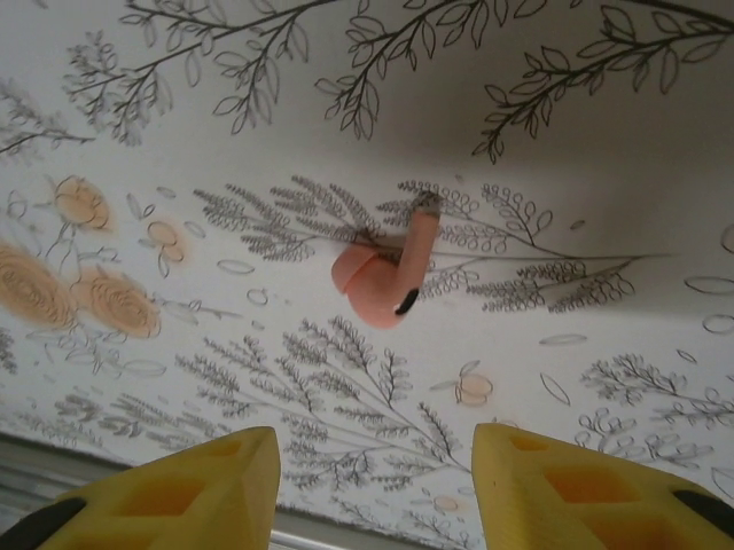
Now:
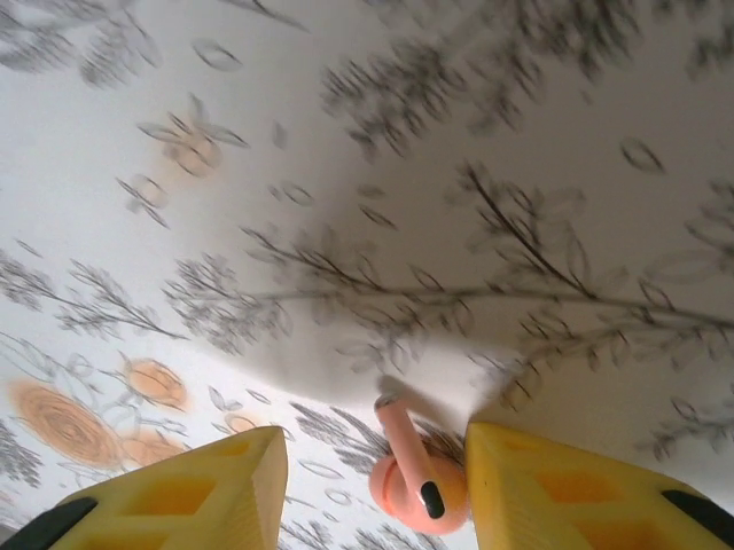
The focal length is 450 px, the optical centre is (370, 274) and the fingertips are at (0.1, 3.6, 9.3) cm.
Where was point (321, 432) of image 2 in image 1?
[224, 218]
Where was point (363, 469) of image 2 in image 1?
[266, 253]
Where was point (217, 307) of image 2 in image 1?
[107, 93]
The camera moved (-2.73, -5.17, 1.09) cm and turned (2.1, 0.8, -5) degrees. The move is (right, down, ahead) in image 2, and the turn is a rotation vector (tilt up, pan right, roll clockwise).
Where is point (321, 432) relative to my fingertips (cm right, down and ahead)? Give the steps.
Match in image 1: (224, 218)
Lens distortion: small
With the camera's turn undone = (224, 218) rotated by (-2.1, -0.8, 5) degrees = (222, 222)
Shift in y = 222 - 432 = -210 px
Pixels from centre = 222 - 274 = -52 px
Depth = (focal length * move down - pixels from centre * move ahead) / shift = (450 * (-5.17) - (-52) * 1.09) / (-210) = (-2326.5 - (-56.68)) / (-210) = -2269.82 / (-210) = 10.8 cm
Right of the camera = (x - centre x) * depth / focal length = (321 - 370) * 10.8 / 450 = -1.2 cm
Down from the camera = (y - centre y) * depth / focal length = (432 - 274) * 10.8 / 450 = 3.8 cm
Offset = (right, down, depth) - fingertips = (-1.2, 3.8, 10.8) - (0.1, 3.6, 9.3) = (-1.3, 0.2, 1.5) cm
If I closed now, would that point be between the fingertips? maybe
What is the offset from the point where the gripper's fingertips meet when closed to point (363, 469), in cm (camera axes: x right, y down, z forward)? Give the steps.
Match in image 1: (266, 253)
Lens distortion: small
With the camera's turn undone = (266, 253) rotated by (-2.1, -0.8, 5) degrees = (261, 260)
Shift in y = 260 - 469 = -209 px
Pixels from centre = 260 - 274 = -14 px
Depth = (focal length * move down - pixels from centre * move ahead) / shift = (450 * (-5.17) - (-14) * 1.09) / (-209) = (-2326.5 - (-15.26)) / (-209) = -2311.24 / (-209) = 11.1 cm
Right of the camera = (x - centre x) * depth / focal length = (363 - 370) * 11.1 / 450 = -0.2 cm
Down from the camera = (y - centre y) * depth / focal length = (469 - 274) * 11.1 / 450 = 4.8 cm
Offset = (right, down, depth) - fingertips = (-0.2, 4.8, 11.1) - (0.1, 3.6, 9.3) = (-0.3, 1.2, 1.8) cm
If I closed now, would that point be between the fingertips? no
